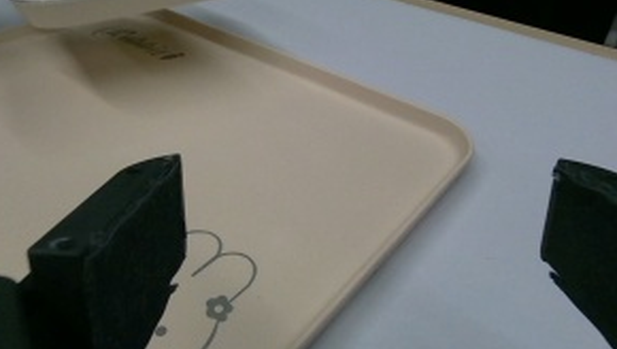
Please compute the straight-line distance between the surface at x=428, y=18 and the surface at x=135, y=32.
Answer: Around 292 millimetres
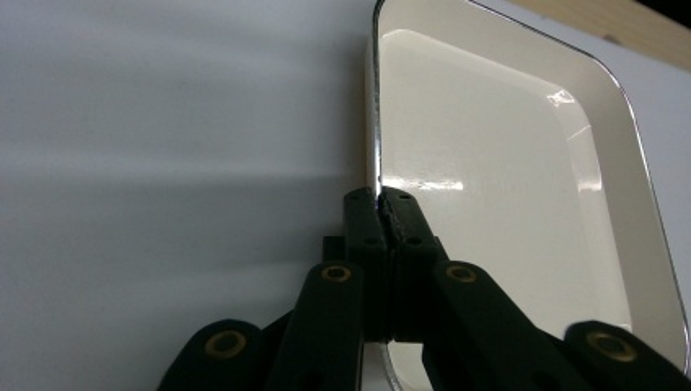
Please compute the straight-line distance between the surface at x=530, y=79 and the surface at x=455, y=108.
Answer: Around 70 millimetres
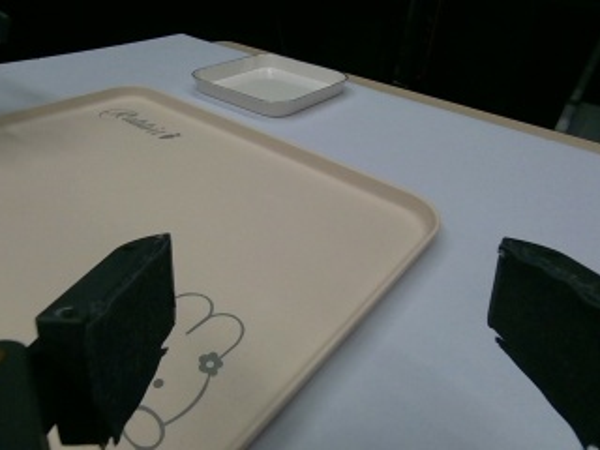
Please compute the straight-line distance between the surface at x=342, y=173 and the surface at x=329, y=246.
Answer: Around 83 millimetres
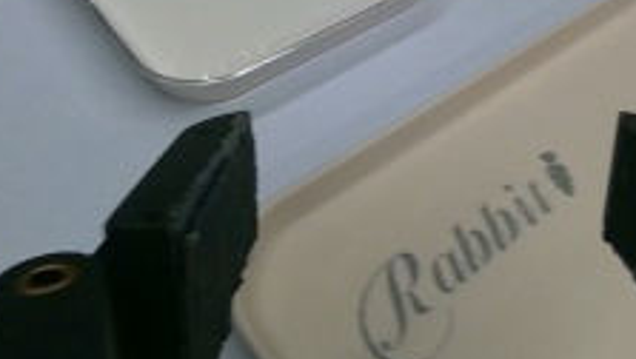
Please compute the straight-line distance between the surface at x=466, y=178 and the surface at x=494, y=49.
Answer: Around 79 millimetres
